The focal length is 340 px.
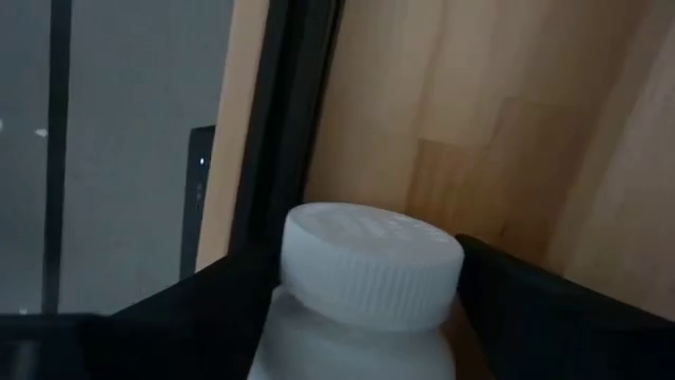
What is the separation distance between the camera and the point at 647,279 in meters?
0.075

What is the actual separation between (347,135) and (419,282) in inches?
2.20

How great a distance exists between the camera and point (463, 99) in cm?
10.2

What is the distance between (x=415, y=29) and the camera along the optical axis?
102mm

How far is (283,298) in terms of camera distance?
84mm

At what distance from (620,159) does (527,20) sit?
0.048 meters

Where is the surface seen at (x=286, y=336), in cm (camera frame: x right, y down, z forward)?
(-1.2, 3.3, 7.8)

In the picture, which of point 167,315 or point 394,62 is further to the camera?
point 394,62

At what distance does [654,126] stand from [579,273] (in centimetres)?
3.5

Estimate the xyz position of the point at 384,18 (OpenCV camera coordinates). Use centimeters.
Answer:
(1.3, -5.3, 10.3)

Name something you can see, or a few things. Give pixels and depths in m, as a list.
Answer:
- white-capped medicine bottle (371, 263): 0.071 m

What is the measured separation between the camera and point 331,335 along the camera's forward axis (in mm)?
75

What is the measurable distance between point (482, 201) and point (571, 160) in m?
0.027

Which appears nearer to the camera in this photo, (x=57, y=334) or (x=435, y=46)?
(x=57, y=334)

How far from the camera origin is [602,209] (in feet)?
0.245

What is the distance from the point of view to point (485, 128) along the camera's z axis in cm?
10.2

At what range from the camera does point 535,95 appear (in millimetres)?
98
